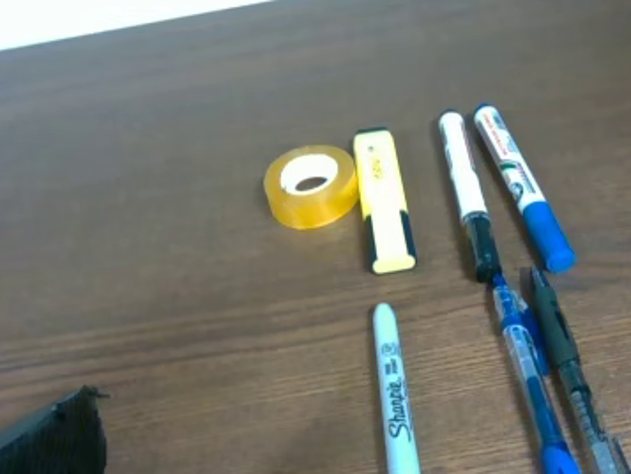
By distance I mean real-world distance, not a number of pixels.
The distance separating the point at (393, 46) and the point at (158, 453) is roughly 35.3 centimetres.
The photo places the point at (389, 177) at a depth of 33.1 centimetres.
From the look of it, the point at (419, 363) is 26.0 centimetres from the camera.
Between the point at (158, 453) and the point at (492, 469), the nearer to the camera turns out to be the point at (492, 469).
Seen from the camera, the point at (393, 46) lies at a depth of 46.9 centimetres.
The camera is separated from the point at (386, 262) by 29.1 centimetres.
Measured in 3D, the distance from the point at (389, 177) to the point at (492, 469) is 16.9 centimetres.
